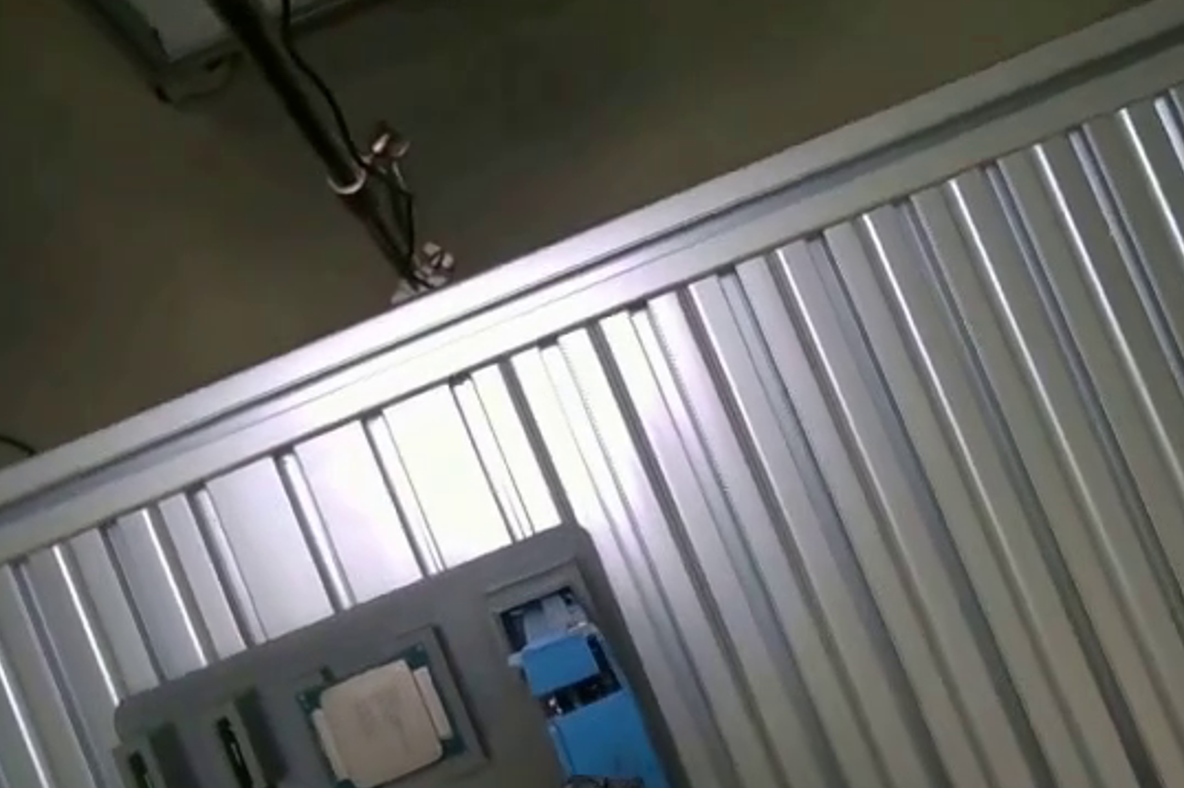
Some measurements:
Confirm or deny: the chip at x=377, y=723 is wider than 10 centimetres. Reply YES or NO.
NO

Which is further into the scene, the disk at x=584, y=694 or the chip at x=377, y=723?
chip

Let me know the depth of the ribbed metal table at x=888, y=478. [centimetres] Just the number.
35.4

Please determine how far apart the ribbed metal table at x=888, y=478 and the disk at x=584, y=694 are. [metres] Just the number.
0.211

